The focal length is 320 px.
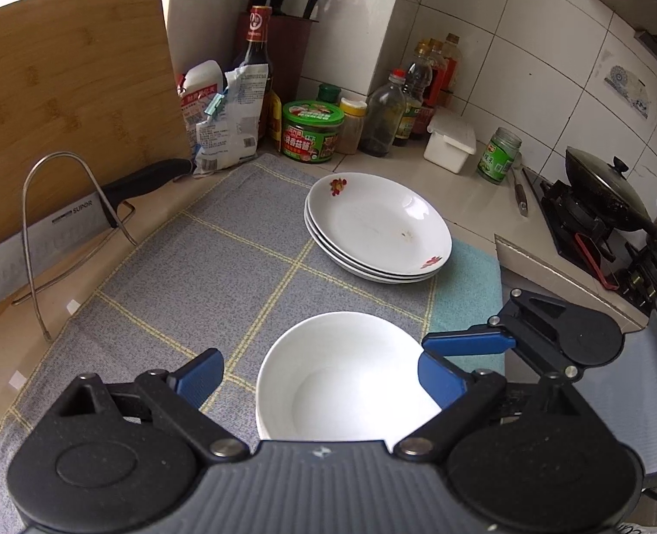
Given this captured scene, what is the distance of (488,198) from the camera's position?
1.963 ft

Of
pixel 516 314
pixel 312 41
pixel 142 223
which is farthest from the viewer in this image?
pixel 312 41

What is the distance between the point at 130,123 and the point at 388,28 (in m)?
0.446

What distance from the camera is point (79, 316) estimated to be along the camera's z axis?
23.8 centimetres

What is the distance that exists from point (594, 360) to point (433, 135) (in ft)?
1.892

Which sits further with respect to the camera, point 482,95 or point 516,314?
point 482,95

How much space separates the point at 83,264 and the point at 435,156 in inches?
25.30

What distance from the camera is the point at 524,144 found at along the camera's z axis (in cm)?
83.7

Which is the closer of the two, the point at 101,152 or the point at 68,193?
the point at 68,193

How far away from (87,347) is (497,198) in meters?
0.730

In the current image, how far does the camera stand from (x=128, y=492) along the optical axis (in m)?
0.039

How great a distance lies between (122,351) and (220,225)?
0.187 m

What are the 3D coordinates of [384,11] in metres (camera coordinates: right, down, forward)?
(0.098, -0.440, 0.419)

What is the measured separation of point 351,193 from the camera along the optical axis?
1.384 feet

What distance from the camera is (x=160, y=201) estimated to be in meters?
0.371

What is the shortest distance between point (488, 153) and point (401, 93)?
0.273m

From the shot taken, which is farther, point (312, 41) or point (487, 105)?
point (487, 105)

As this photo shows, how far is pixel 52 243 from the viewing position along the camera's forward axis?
0.205 meters

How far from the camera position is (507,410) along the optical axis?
8.9 cm

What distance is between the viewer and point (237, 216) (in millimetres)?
382

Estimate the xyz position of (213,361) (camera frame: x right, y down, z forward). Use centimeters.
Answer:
(-4.7, 3.8, 12.2)

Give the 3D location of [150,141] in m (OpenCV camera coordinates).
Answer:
(-0.197, -0.142, 0.302)

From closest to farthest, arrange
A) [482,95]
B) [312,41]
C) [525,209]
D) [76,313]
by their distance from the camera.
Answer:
[76,313] → [312,41] → [525,209] → [482,95]
